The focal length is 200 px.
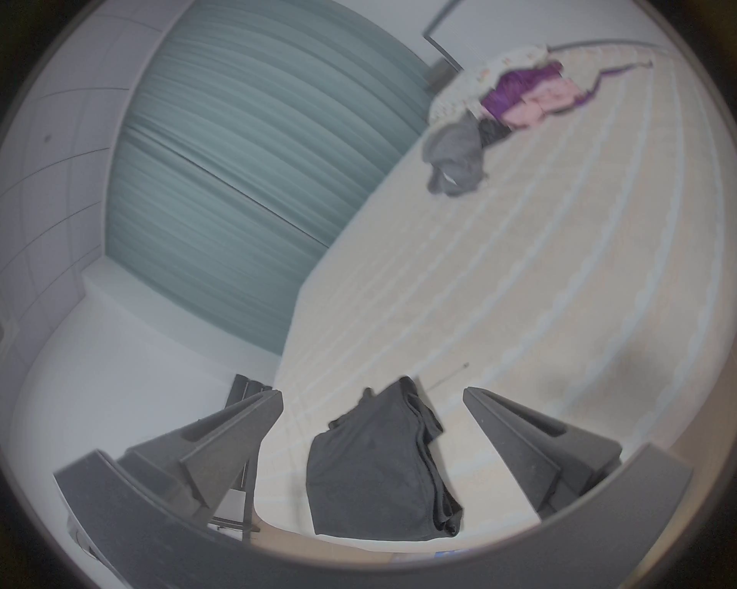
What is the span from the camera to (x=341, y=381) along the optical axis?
0.446 metres

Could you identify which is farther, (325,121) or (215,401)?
(215,401)

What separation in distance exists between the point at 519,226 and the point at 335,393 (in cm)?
49.5

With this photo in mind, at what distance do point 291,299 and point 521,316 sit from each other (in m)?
2.032

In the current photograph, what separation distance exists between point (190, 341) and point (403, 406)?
2552mm

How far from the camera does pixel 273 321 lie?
83.45 inches

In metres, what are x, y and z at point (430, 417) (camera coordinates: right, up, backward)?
(0.080, -0.156, -0.222)

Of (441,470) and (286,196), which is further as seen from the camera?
(286,196)

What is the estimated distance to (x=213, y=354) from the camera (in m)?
1.858

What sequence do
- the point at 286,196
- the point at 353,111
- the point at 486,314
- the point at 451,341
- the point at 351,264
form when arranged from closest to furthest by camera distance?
the point at 486,314 → the point at 451,341 → the point at 351,264 → the point at 353,111 → the point at 286,196

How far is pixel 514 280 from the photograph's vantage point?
0.755 feet

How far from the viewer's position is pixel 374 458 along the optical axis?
0.797ft

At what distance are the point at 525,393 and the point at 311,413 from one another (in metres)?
0.496

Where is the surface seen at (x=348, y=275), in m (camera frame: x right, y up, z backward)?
(-0.077, 0.076, -0.775)

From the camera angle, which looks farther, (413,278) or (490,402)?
(413,278)

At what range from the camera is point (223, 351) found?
6.456 ft

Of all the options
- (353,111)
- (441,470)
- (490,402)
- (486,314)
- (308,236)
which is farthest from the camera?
(308,236)

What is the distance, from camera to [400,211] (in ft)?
2.207

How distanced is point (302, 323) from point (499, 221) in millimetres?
934

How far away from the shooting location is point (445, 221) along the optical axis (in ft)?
1.375

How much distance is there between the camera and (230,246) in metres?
1.583

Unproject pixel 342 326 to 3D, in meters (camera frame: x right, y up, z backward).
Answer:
(-0.076, -0.094, -0.586)

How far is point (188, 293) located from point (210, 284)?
1.224ft
